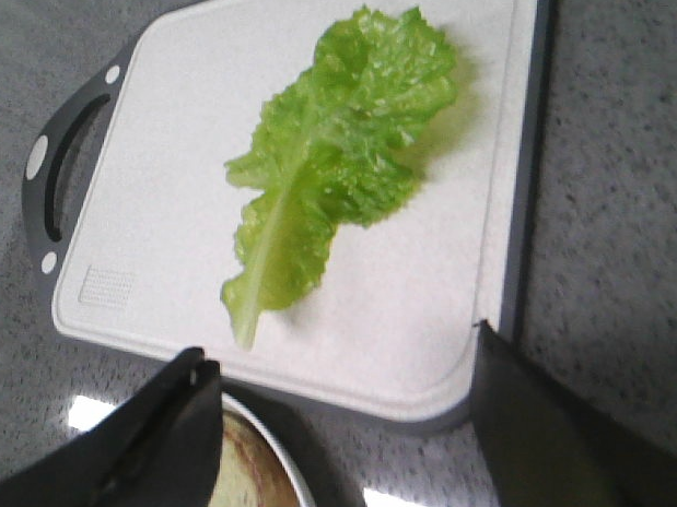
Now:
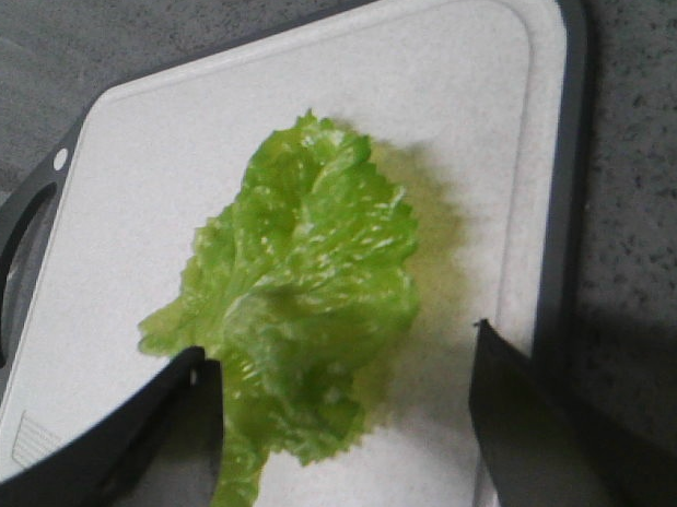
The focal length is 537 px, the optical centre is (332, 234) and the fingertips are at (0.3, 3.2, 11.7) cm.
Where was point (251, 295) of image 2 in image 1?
[328, 119]
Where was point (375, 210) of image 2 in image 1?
[425, 49]
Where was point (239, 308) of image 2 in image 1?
[319, 129]
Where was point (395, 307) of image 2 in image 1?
[440, 100]
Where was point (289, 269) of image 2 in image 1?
[355, 101]
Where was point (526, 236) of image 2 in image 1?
[517, 69]
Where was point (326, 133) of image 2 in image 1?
[376, 23]
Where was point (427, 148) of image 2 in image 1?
[451, 26]
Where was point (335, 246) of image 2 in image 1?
[393, 78]
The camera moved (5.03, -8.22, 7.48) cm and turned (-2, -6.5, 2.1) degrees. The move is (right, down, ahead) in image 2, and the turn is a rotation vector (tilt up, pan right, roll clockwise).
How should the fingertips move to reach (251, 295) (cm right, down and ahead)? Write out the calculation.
In image 1: (328, 119)
Lens distortion: small
Corrected for the turn = (328, 119) rotated by (2, 6.5, -2.1) degrees = (385, 98)
Disparity in y = 98 - 295 = -197 px
Pixels from centre = 98 - 234 = -136 px
Depth = (focal length * move down - pixels from centre * move ahead) / disparity = (537 * (-8.22) - (-136) * 7.48) / (-197) = (-4414.14 - (-1017.28)) / (-197) = -3396.86 / (-197) = 17.2 cm
Right of the camera = (x - centre x) * depth / focal length = (251 - 332) * 17.2 / 537 = -2.6 cm
Down from the camera = (y - centre y) * depth / focal length = (295 - 234) * 17.2 / 537 = 2.0 cm
From the fingertips = (right, down, depth) - fingertips = (-2.6, 2.0, 17.2) - (0.3, 3.2, 11.7) = (-2.9, -1.2, 5.5) cm
Would the fingertips close on that exact spot? no
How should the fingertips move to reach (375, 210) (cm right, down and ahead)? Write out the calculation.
In image 1: (425, 49)
Lens distortion: small
Corrected for the turn = (425, 49) rotated by (2, 6.5, -2.1) degrees = (483, 18)
Disparity in y = 18 - 210 = -192 px
Pixels from centre = 18 - 234 = -216 px
Depth = (focal length * move down - pixels from centre * move ahead) / disparity = (537 * (-8.22) - (-216) * 7.48) / (-192) = (-4414.14 - (-1615.68)) / (-192) = -2798.46 / (-192) = 14.6 cm
Right of the camera = (x - centre x) * depth / focal length = (375 - 332) * 14.6 / 537 = 1.2 cm
Down from the camera = (y - centre y) * depth / focal length = (210 - 234) * 14.6 / 537 = -0.7 cm
From the fingertips = (right, down, depth) - fingertips = (1.2, -0.7, 14.6) - (0.3, 3.2, 11.7) = (0.9, -3.9, 2.9) cm
Would the fingertips close on that exact spot? no
